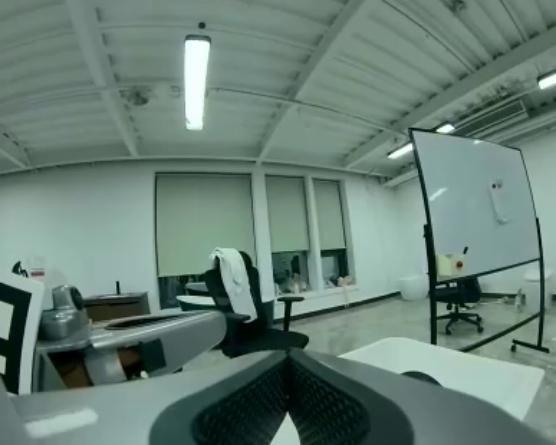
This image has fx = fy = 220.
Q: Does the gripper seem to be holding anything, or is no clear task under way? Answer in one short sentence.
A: No clear task is under way, and the gripper doesn't seem to be holding anything.
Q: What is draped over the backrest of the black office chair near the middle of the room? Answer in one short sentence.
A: A white cloth is draped over the chair's backrest.
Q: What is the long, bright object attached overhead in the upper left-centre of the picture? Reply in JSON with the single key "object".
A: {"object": "ceiling light"}
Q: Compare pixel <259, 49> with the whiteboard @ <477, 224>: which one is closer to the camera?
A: the whiteboard @ <477, 224>
